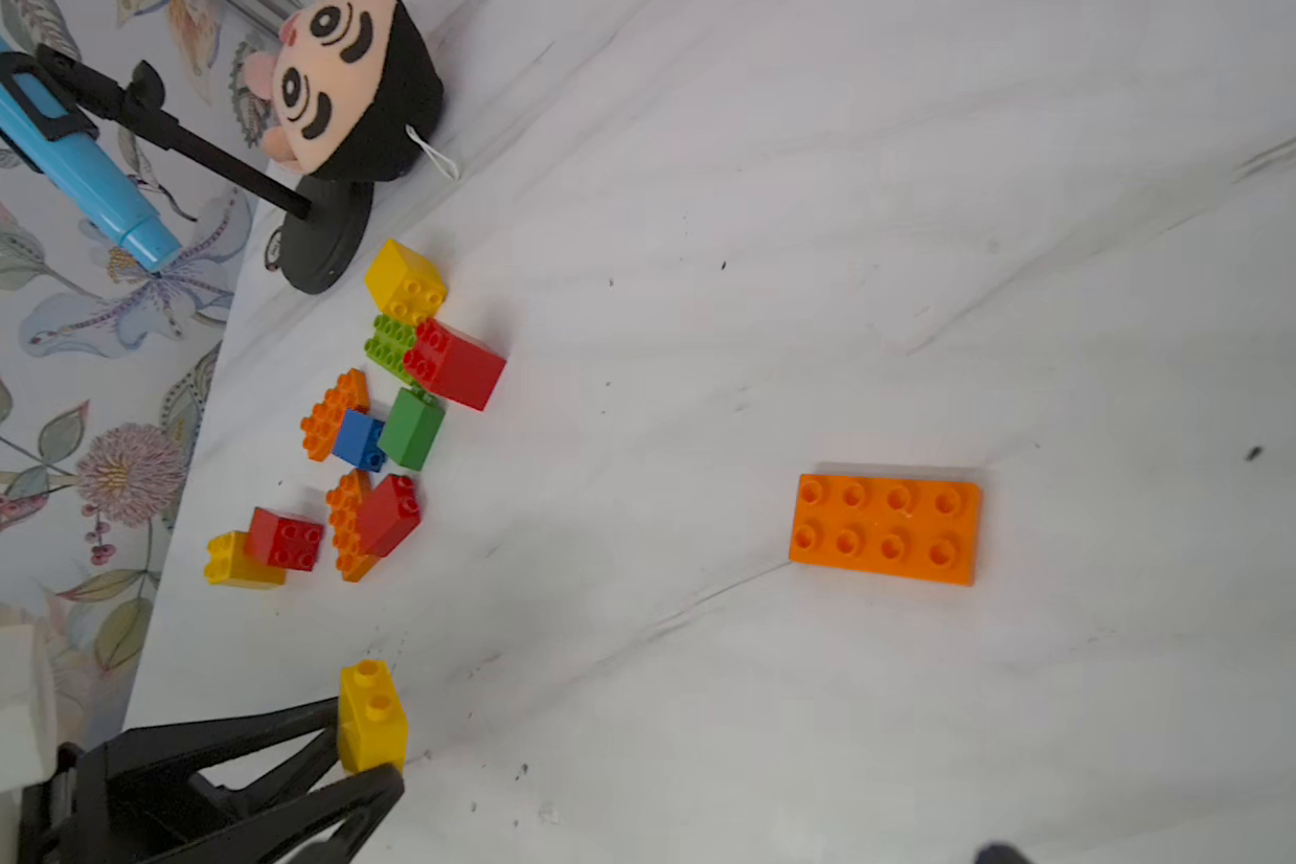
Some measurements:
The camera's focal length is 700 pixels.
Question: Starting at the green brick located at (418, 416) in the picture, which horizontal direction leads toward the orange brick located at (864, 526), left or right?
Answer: right

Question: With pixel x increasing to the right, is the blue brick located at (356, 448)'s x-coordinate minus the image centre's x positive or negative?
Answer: negative

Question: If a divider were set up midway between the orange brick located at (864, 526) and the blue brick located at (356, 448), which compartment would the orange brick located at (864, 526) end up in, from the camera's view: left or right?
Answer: right

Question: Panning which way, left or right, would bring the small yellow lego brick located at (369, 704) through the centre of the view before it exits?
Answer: left

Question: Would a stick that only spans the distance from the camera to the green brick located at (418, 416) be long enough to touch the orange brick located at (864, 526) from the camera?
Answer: yes

